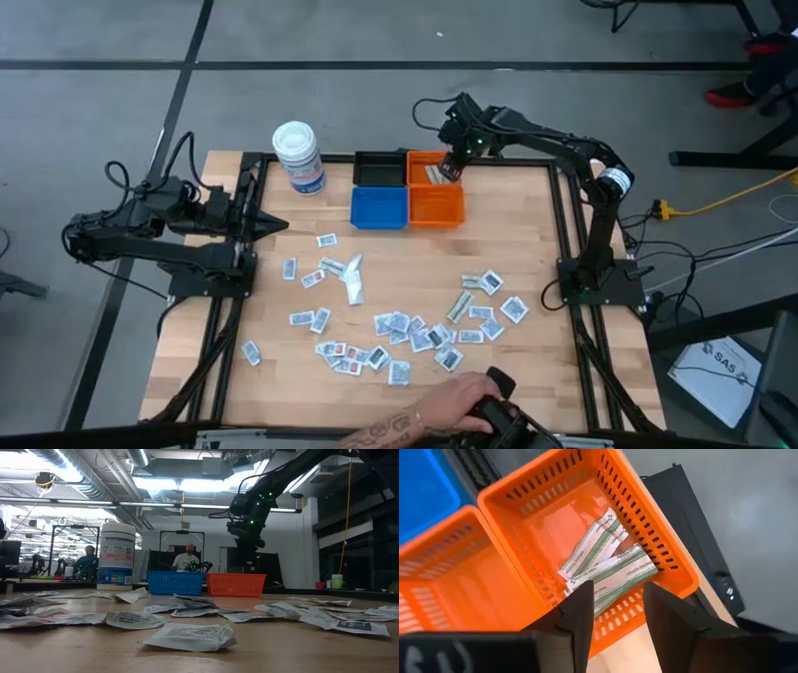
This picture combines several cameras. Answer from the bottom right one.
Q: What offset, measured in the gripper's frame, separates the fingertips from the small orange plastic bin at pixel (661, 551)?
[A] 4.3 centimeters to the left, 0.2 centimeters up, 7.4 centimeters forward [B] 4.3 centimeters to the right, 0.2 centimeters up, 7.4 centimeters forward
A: [B] 4.3 centimeters to the right, 0.2 centimeters up, 7.4 centimeters forward
